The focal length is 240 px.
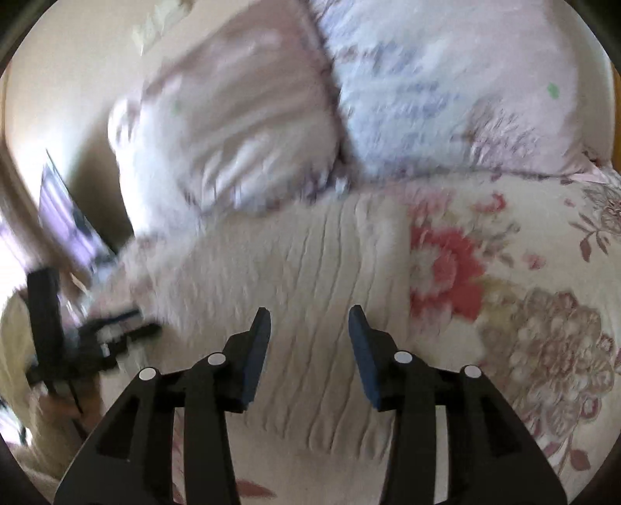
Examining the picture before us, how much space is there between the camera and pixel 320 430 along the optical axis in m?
0.096

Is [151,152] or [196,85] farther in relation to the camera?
[151,152]

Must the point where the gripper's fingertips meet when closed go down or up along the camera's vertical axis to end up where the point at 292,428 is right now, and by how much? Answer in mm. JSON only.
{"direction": "down", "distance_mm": 56}

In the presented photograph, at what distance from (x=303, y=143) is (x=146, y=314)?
13.07 inches

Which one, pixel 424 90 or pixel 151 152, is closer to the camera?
pixel 424 90

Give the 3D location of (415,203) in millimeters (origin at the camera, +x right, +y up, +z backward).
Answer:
(124, 58, -259)

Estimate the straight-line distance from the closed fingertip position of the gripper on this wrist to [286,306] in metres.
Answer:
0.037

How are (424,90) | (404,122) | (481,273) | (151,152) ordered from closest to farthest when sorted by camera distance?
1. (481,273)
2. (424,90)
3. (404,122)
4. (151,152)

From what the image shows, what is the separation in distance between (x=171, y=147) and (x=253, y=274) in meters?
0.267

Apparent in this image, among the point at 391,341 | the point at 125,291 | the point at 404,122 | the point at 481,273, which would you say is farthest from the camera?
the point at 125,291

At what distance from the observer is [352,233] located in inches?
7.45

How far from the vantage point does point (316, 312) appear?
15.0 cm

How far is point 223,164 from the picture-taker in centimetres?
31.4

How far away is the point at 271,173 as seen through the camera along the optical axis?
0.306 m

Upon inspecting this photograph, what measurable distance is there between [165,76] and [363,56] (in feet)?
0.970

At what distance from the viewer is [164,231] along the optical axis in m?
0.451

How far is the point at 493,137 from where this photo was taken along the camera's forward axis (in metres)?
0.203

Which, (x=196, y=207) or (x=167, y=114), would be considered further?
(x=196, y=207)

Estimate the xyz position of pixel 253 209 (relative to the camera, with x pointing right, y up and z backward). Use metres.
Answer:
(-0.084, 0.065, -0.345)

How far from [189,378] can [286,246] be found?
0.486 ft

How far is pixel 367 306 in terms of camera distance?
140mm

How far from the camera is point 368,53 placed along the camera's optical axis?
0.677 ft

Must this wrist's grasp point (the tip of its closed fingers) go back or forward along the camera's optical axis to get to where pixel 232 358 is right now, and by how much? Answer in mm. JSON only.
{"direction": "back", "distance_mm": 49}

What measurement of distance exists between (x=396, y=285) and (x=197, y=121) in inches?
12.79

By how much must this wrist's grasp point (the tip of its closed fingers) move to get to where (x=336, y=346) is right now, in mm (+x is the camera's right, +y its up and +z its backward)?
(14, -17, 0)

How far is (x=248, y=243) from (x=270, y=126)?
0.170m

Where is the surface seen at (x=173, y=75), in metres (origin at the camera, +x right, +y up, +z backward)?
(-0.209, 0.271, -0.244)
